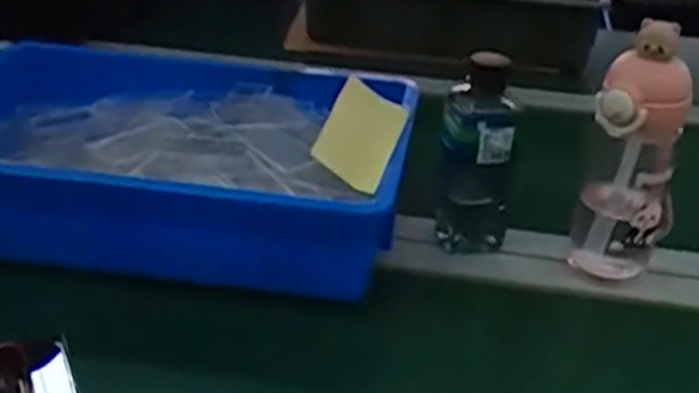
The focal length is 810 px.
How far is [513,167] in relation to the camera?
0.687 m

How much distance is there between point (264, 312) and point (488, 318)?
0.233m

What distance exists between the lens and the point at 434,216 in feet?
2.445

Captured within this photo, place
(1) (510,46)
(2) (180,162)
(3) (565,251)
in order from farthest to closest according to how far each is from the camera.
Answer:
(1) (510,46) → (2) (180,162) → (3) (565,251)

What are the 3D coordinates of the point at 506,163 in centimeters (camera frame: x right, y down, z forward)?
(13.3, -2.8, 67.9)

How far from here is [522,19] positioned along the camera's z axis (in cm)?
109.4

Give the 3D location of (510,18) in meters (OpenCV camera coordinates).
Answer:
(0.227, -0.251, 1.136)

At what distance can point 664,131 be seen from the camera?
618 mm

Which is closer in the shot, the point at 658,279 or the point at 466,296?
the point at 658,279

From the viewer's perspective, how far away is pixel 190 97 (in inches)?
36.96

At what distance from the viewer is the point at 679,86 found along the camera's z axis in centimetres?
60.6

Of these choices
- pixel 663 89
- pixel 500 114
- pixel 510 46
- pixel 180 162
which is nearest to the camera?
pixel 663 89

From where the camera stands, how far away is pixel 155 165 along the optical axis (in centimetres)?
81.9

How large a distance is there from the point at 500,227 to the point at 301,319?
0.634ft

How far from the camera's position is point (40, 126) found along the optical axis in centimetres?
108.6

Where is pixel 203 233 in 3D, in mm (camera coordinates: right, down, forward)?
(-133, 33, 744)

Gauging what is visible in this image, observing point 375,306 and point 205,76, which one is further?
point 205,76

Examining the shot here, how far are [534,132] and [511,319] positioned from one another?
211 mm

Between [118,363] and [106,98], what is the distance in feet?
1.541

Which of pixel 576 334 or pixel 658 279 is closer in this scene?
pixel 658 279

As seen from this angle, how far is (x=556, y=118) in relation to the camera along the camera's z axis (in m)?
0.698

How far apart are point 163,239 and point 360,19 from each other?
60.5 cm

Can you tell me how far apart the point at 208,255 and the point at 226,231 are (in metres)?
0.080
